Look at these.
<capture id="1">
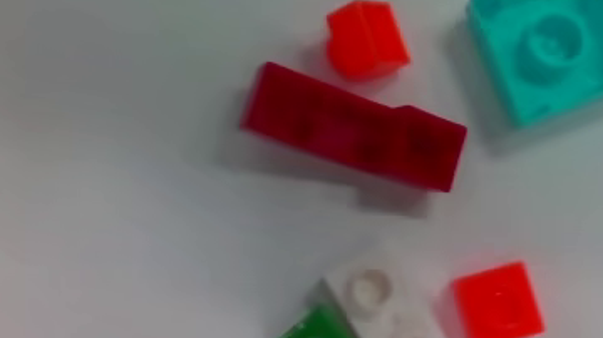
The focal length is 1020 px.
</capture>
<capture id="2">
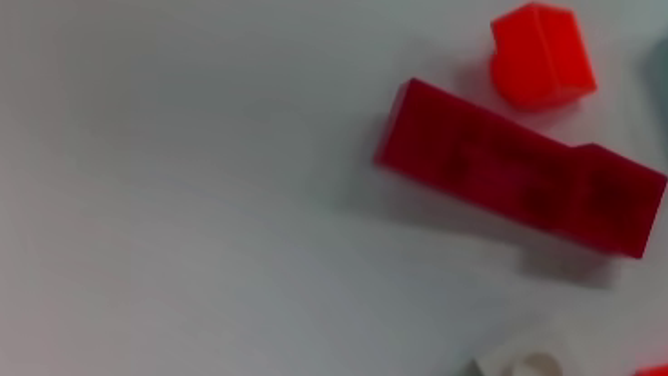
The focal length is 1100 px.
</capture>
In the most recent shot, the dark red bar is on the right.
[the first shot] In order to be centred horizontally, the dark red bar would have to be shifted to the left.
